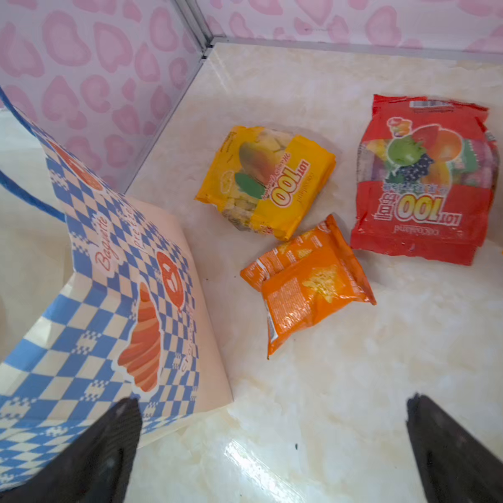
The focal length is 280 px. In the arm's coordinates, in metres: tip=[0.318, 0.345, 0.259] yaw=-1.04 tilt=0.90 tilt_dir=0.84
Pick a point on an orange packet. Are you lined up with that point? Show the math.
Orange packet: pixel (311, 287)
Spot straight below the gripper: (349, 383)
Error right in the image ~ -0.023 m
Error up in the image ~ 0.091 m
Image right, in the arm's axes = (cos(yaw), sin(yaw)) = (cos(-1.04), sin(-1.04)) = (0.506, -0.862)
Image up, in the arm's axes = (-sin(yaw), cos(yaw)) = (0.862, 0.506)
Move = error right * image right + error up * image up = -0.023 * (0.506, -0.862) + 0.091 * (0.862, 0.506) = (0.067, 0.066) m
Target = tip + move = (0.318, 0.345) + (0.067, 0.066) = (0.385, 0.411) m
Distance to move = sqrt(0.067**2 + 0.066**2) = 0.094 m
Lined up (within 0.02 m)? 0.094 >= 0.02, so no
